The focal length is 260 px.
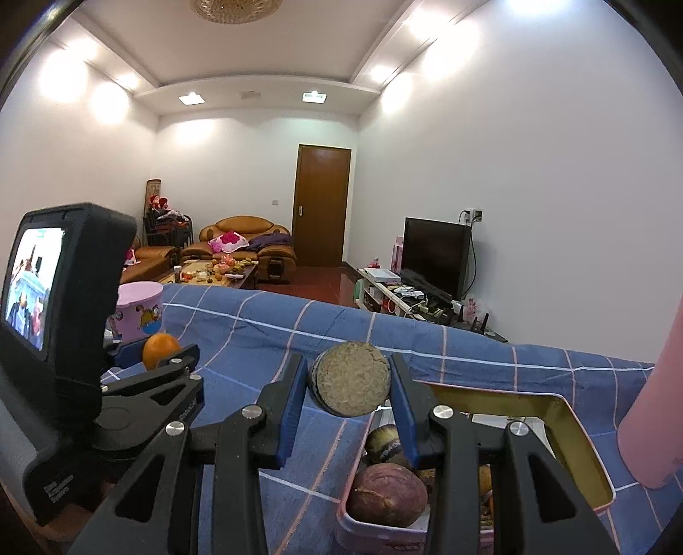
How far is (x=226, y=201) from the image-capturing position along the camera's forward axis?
3740 mm

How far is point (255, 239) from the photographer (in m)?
3.393

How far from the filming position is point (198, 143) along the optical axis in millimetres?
3333

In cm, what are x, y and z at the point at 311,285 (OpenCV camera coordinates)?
(-42.9, -10.7, 343.0)

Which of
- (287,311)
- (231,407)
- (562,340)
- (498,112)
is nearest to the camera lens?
(231,407)

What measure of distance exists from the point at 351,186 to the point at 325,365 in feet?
14.737

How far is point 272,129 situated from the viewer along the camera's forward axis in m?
3.598

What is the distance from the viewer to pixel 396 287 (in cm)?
191.1

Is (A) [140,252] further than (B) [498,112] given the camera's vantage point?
Yes

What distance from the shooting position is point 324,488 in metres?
0.155

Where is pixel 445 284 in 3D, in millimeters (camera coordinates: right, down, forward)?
(634, -59, 1561)

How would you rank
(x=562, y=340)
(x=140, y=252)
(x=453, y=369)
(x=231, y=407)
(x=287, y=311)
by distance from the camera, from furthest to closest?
(x=140, y=252) → (x=562, y=340) → (x=287, y=311) → (x=453, y=369) → (x=231, y=407)

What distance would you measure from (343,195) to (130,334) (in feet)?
14.185

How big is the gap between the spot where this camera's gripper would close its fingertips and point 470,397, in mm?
160

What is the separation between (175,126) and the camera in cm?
310.9

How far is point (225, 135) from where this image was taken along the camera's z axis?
3.424 m

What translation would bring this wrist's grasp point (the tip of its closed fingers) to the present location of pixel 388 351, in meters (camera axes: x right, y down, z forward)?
(0.047, 0.027, 0.153)

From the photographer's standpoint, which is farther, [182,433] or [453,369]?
[453,369]

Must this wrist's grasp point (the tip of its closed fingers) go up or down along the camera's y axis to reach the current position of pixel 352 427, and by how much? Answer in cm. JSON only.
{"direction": "down", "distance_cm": 8.8}

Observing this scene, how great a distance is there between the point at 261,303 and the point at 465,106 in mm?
1954

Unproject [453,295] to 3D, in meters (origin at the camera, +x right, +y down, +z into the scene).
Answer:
(0.652, 0.010, 1.486)

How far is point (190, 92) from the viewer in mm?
2508

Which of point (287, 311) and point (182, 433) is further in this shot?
point (287, 311)

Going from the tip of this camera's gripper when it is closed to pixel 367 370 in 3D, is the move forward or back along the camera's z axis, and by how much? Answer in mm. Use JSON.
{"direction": "back", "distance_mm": 24}

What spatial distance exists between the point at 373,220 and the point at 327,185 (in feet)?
4.483

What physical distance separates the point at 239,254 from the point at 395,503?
3.206 meters

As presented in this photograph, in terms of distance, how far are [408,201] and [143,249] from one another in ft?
10.735
